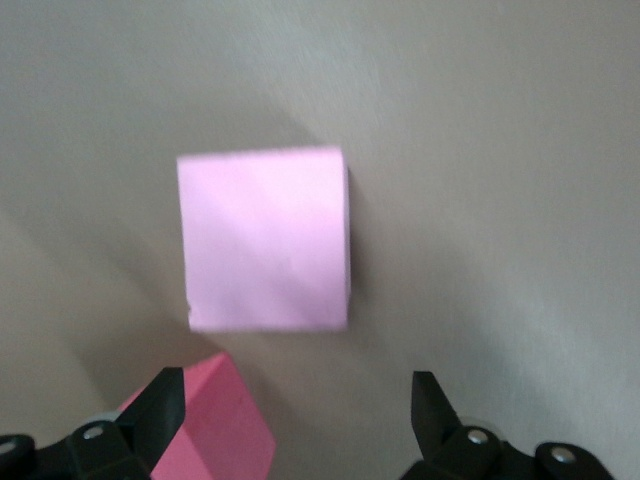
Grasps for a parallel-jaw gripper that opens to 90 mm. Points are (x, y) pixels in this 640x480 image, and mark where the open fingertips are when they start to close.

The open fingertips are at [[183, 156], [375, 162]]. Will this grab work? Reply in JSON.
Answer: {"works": true}

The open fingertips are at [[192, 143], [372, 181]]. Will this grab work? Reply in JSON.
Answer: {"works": true}

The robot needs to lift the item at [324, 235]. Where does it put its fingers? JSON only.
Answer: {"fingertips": [[183, 264], [382, 260]]}

